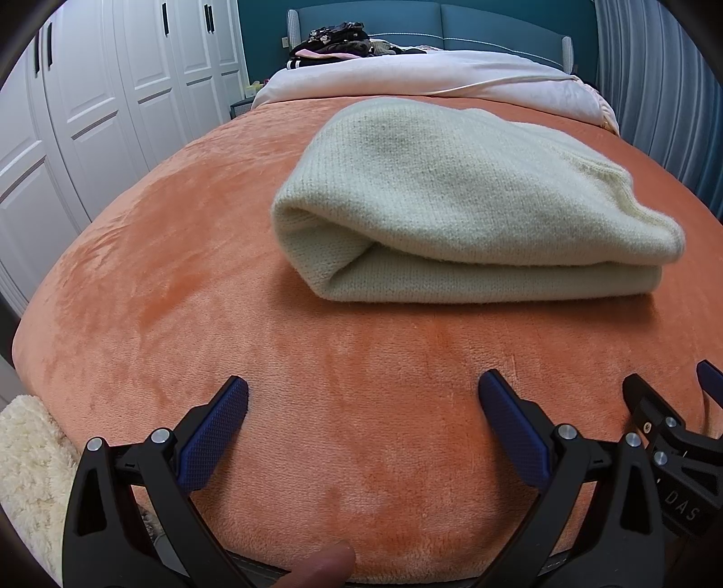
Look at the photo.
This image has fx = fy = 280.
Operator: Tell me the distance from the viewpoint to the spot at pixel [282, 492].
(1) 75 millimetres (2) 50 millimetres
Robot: (1) 75 millimetres
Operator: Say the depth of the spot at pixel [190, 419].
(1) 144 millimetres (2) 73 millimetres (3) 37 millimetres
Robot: (2) 73 millimetres
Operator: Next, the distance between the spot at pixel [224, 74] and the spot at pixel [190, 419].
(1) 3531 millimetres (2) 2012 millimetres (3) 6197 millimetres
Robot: (2) 2012 millimetres
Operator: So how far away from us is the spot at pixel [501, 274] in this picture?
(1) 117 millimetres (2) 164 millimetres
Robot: (1) 117 millimetres
